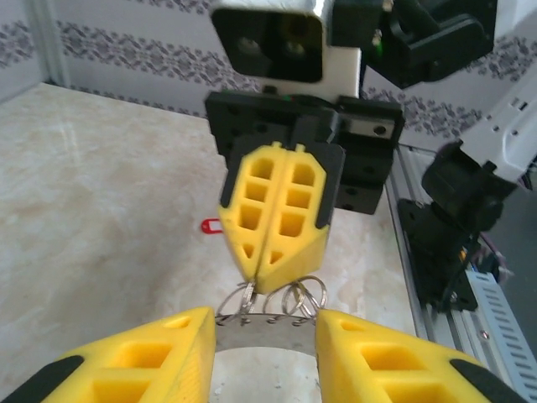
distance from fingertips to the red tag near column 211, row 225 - 0.347 m
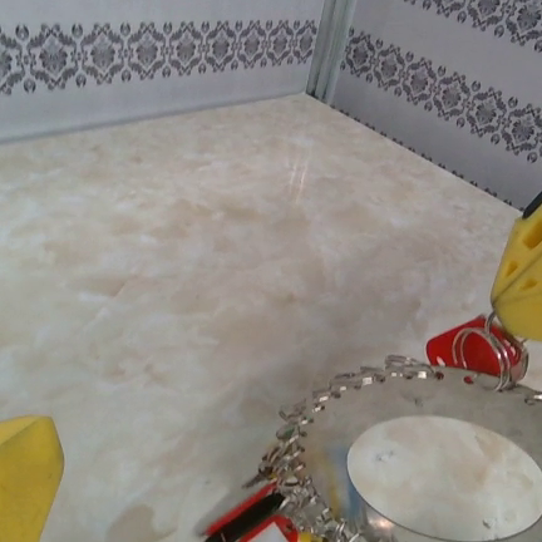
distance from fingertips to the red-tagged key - 0.108 m
